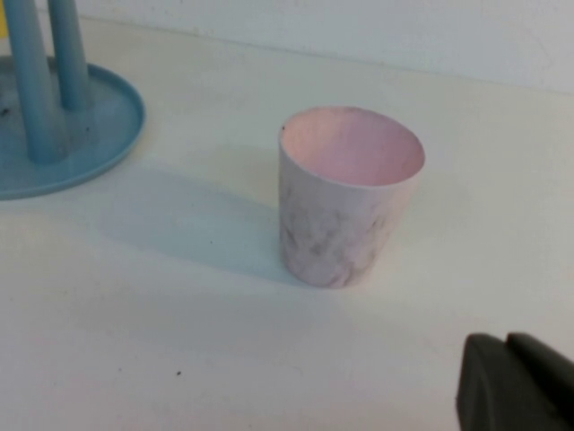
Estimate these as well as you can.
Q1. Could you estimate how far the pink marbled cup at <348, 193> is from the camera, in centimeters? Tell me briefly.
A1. 27.2 centimeters from the camera.

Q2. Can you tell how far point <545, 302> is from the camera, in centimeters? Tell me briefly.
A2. Looks like 36.1 centimeters.

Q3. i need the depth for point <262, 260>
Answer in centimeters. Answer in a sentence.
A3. The camera is 35.0 centimeters from point <262, 260>.

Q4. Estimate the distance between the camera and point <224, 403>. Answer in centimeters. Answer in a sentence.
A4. The camera is 27.4 centimeters from point <224, 403>.

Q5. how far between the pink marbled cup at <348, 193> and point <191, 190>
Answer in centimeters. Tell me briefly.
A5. roughly 15.5 centimeters

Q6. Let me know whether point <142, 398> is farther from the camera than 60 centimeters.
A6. No.

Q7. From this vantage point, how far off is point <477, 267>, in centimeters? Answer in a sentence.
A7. It's roughly 37.6 centimeters from the lens.

